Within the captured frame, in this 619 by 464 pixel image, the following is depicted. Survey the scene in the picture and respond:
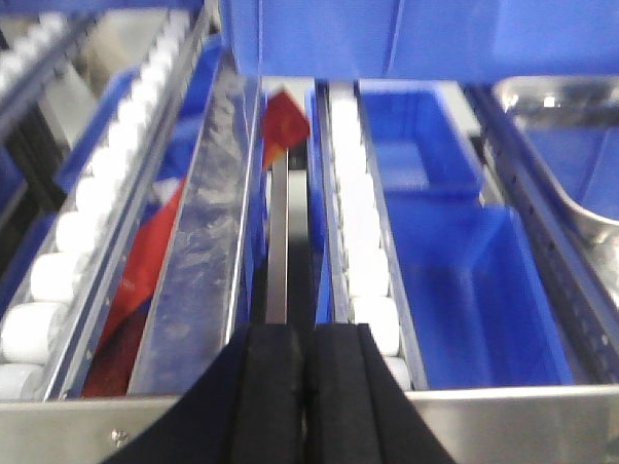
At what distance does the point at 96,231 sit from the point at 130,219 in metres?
0.024

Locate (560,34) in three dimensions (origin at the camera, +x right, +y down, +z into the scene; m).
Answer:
(0.205, -0.162, 0.416)

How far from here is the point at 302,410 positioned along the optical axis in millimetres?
85

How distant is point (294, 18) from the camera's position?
1.303ft

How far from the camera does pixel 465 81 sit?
44.4 centimetres

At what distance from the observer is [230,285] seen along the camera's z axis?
250 mm

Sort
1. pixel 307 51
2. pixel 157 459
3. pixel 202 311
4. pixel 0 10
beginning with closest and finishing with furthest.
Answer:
pixel 157 459, pixel 202 311, pixel 307 51, pixel 0 10

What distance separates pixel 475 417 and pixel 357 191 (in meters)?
0.159

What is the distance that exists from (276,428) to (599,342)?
25.7 cm

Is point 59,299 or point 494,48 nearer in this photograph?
point 59,299

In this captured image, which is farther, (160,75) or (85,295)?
(160,75)

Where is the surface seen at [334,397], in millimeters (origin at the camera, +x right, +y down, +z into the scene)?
(4, 27, 85)

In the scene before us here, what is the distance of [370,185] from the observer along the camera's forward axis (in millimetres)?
354

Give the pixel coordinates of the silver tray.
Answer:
[567, 197]

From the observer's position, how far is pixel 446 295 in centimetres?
90.2

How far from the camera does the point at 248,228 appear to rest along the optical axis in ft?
0.967

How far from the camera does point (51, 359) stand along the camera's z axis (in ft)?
0.785

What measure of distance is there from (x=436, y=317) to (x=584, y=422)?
650 millimetres
